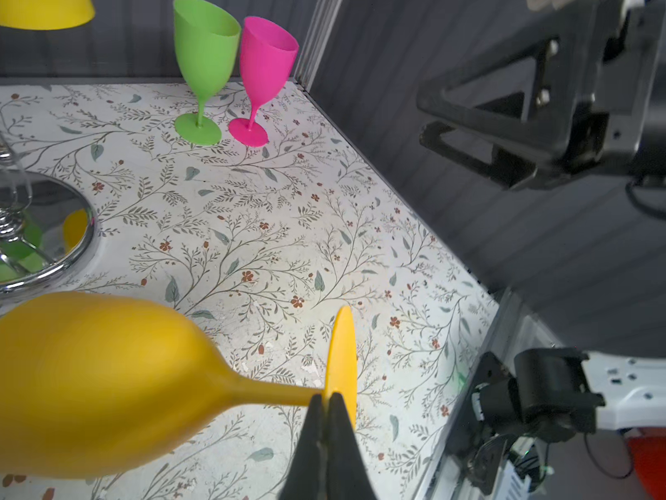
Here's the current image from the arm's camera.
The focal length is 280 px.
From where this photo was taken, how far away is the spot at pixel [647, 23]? 12.9 cm
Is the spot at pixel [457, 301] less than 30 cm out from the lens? no
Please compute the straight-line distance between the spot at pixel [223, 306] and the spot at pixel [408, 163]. 54.1 cm
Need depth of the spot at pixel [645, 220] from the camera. 47.1 cm
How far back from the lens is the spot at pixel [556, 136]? 13.5 cm
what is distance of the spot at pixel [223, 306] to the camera 34.1 cm
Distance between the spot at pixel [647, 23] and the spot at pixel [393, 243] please 43.0 cm
